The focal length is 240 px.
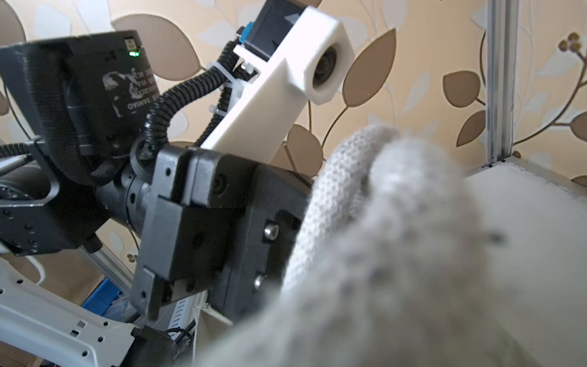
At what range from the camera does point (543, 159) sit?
1.676 feet

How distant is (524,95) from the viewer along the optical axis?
1.635 feet

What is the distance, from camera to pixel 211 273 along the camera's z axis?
0.358 feet

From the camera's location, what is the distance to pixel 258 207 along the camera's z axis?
103 millimetres

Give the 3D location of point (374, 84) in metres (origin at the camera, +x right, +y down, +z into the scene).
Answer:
(0.172, -0.197, 0.513)

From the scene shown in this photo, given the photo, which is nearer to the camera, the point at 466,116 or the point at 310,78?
the point at 310,78

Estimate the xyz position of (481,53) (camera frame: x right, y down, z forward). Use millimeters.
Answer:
(392, -255, 510)

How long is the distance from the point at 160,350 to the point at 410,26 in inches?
26.68

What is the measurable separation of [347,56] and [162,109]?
0.097m

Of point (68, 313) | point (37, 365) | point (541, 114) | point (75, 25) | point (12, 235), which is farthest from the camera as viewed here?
point (37, 365)

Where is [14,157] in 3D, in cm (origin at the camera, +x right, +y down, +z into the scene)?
(-18.9, -1.7, 15.7)

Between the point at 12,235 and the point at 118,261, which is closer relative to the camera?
the point at 12,235

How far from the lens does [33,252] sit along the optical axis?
0.531 ft

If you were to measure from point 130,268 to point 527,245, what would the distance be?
88.8cm

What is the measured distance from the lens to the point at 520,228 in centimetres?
41.7

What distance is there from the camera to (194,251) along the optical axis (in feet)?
0.312

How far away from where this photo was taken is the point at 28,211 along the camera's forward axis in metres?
0.144

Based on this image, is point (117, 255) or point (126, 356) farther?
point (117, 255)

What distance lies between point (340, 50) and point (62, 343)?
0.423 metres

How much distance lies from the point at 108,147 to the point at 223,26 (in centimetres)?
39.6

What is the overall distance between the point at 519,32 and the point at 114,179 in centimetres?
68.1

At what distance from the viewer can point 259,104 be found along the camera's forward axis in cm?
11.7

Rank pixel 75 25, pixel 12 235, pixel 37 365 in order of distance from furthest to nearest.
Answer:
pixel 37 365 → pixel 75 25 → pixel 12 235
